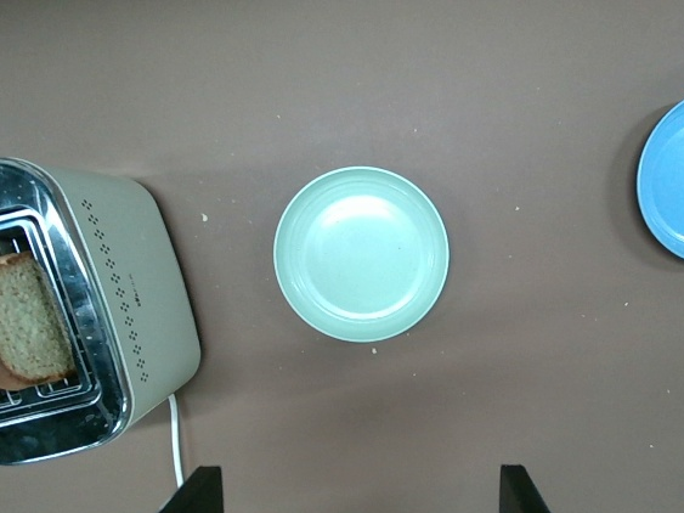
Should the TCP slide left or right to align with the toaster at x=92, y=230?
Pretty sure it's left.
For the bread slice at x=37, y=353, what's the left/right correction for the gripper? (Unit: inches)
It's 10.8 in left.
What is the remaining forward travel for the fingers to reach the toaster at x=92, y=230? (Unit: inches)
Around 9.5 in forward.
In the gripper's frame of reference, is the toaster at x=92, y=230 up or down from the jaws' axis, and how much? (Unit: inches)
Go 3.9 in up.
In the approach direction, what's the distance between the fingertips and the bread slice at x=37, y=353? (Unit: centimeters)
20.9 cm forward.
